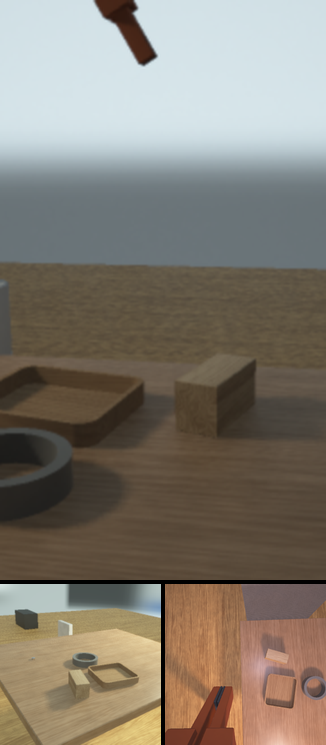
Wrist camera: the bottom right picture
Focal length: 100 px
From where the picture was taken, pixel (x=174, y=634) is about 118.4 cm away.
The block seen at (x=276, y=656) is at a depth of 38.7 cm.
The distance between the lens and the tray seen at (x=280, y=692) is 41.4 cm.
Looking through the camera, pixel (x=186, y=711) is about 110.7 cm away.
